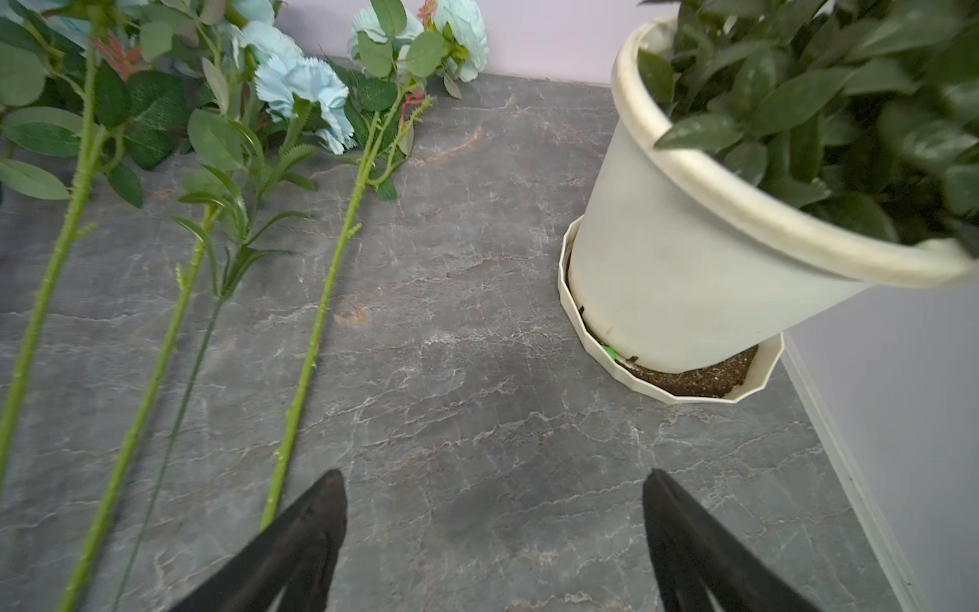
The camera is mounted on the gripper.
What's the left-right separation from the fingertips to the white plant pot at (x=683, y=275) in centimetres? A rough figure will do. 9 to the right
How much farther forward along the gripper's axis is the white plant pot at (x=683, y=275) than the fingertips in centimetres? A rough figure will do. Digits only. 8
Per the end effector's camera, does it need to go up or down to point at the white plant pot at (x=683, y=275)? up
